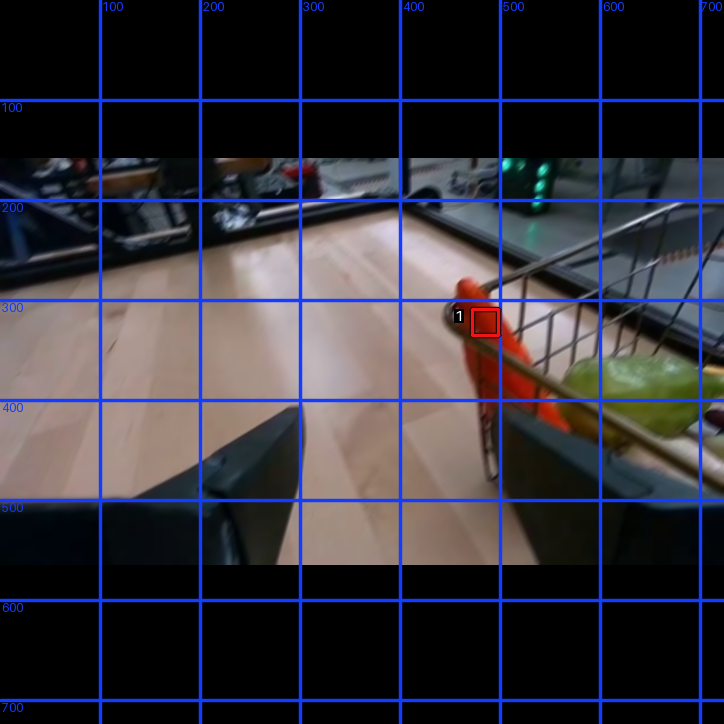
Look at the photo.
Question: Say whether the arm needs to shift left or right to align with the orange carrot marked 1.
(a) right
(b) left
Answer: (a) right

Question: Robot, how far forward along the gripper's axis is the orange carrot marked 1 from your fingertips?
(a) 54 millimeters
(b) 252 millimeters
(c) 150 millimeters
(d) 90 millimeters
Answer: (a) 54 millimeters

